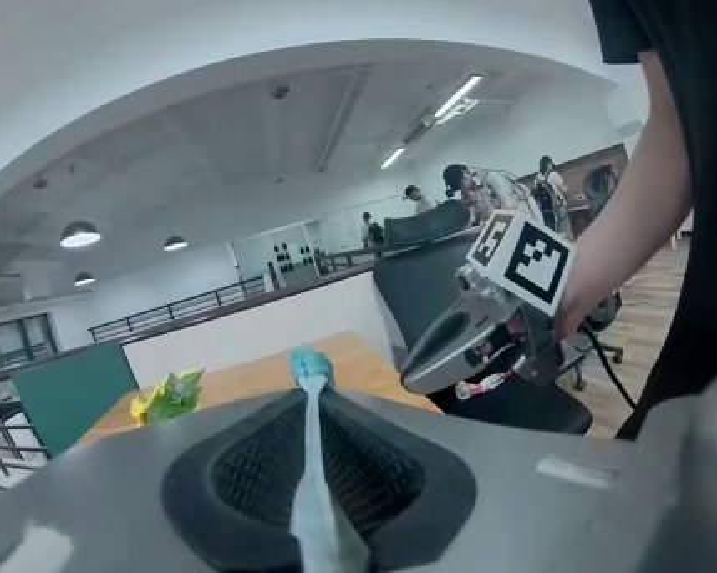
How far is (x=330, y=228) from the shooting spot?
575.5 cm

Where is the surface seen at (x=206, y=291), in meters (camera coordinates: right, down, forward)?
(-3.526, 0.168, 5.223)

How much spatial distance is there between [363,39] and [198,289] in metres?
5.788

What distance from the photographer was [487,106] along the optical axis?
4.021 metres

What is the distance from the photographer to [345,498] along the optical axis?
0.090 meters

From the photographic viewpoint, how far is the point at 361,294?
41.40 inches

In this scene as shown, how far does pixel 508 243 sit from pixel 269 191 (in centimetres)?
586.4

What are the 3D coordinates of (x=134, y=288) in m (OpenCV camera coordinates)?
(-5.222, 0.143, 4.549)

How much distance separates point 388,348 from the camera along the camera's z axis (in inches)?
43.74

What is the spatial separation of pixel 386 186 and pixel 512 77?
11.663 ft

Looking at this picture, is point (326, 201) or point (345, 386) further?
point (326, 201)

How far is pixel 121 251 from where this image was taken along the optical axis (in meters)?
4.158

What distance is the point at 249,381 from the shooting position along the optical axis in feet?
2.496

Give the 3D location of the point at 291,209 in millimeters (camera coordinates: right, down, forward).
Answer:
(-1504, -1765, 5440)

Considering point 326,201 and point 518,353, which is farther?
point 326,201

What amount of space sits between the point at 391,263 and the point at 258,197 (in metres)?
5.134

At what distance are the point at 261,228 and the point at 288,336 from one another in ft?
16.322

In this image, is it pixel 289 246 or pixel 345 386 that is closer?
pixel 345 386

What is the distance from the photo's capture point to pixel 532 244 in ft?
0.622

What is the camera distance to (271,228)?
211.44 inches

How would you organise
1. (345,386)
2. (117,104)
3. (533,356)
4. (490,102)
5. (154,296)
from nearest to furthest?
(533,356) < (345,386) < (117,104) < (490,102) < (154,296)

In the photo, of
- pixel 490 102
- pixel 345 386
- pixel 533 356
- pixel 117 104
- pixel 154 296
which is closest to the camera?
pixel 533 356

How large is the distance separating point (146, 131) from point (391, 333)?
365.1 centimetres
